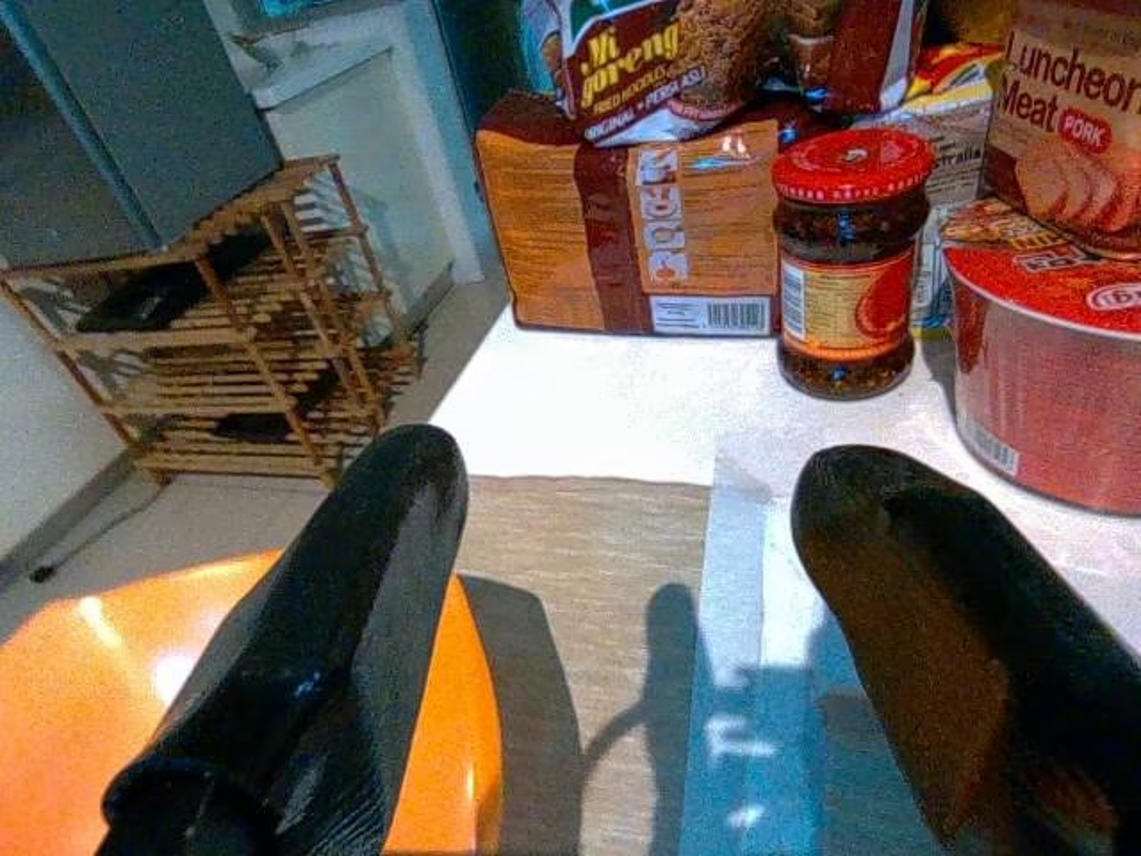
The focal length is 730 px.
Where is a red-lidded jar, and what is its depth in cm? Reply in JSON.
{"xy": [851, 261], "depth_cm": 28.3}
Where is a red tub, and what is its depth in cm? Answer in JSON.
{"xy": [1052, 364], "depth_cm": 22.5}
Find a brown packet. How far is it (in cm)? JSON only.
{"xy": [624, 225], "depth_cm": 35.7}
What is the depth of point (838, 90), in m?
0.291
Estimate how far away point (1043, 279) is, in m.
0.230
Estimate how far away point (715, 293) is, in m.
0.366
